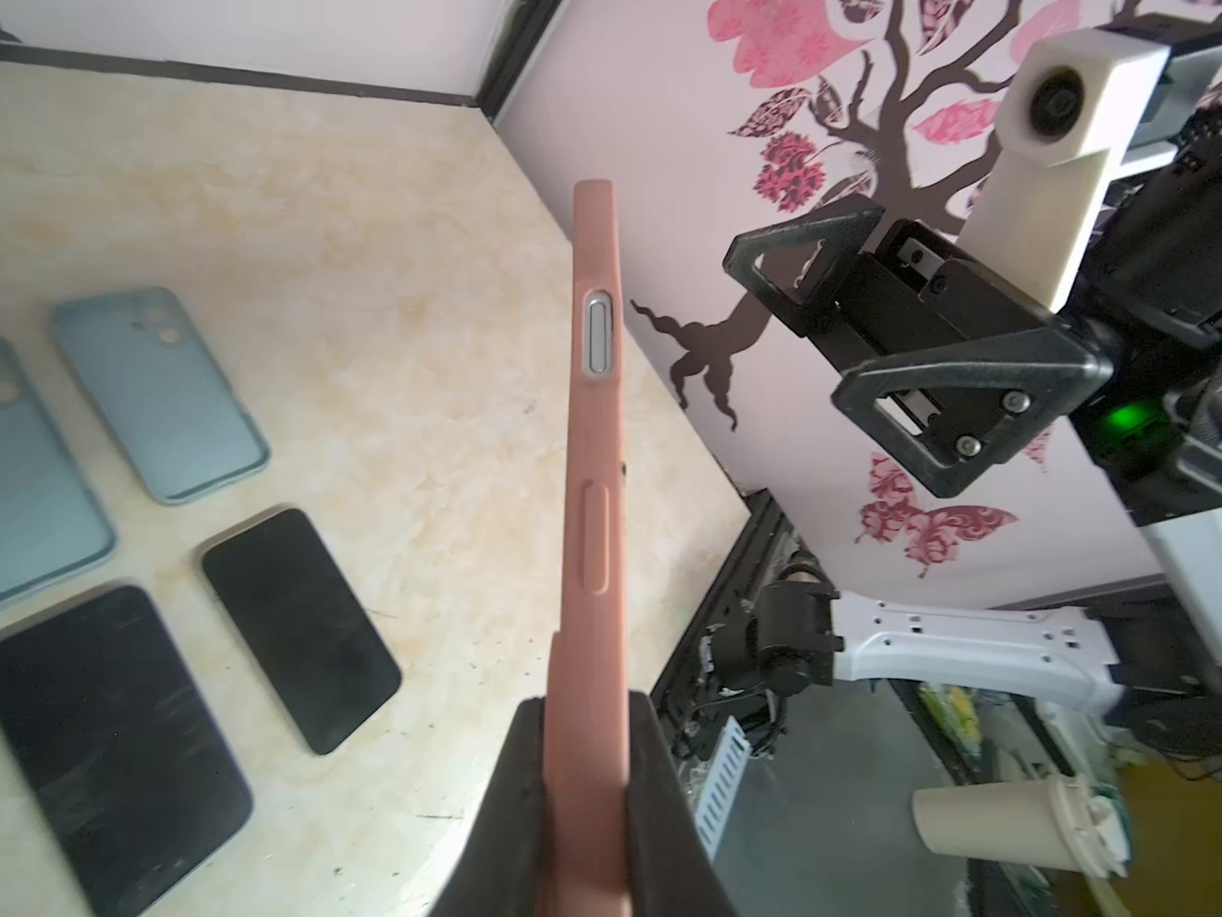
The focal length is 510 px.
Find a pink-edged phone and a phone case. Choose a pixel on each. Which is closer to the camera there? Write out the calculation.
Pink-edged phone: at (586, 708), depth ≈ 7.3 cm
Phone case: at (128, 338), depth ≈ 35.7 cm
Comparison: 7.3 < 35.7
Closer: pink-edged phone
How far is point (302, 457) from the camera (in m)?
0.398
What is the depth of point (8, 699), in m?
0.253
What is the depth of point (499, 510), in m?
0.489
